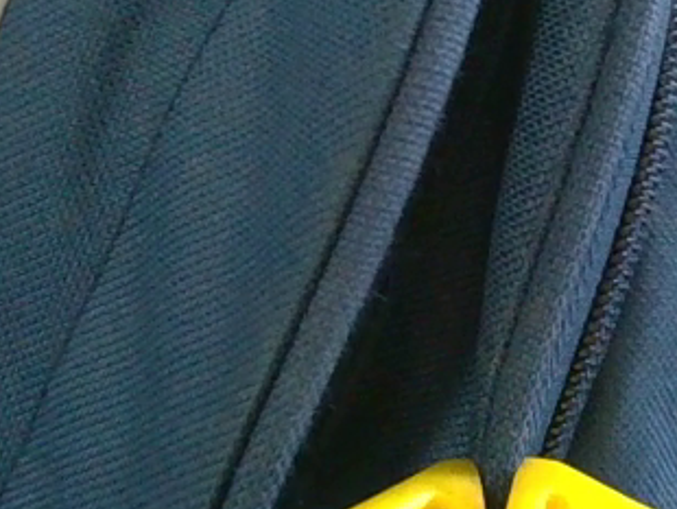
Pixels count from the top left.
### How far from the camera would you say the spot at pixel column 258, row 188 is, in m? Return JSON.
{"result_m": 0.101}

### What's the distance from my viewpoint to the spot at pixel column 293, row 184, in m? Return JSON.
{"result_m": 0.098}

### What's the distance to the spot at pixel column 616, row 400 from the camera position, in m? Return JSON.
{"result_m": 0.105}

